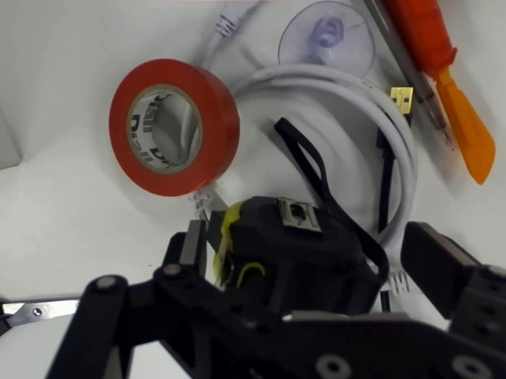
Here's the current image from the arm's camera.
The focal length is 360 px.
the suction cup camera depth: 17.9 centimetres
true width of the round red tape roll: 6.7 centimetres
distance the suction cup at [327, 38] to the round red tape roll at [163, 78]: 8.3 centimetres
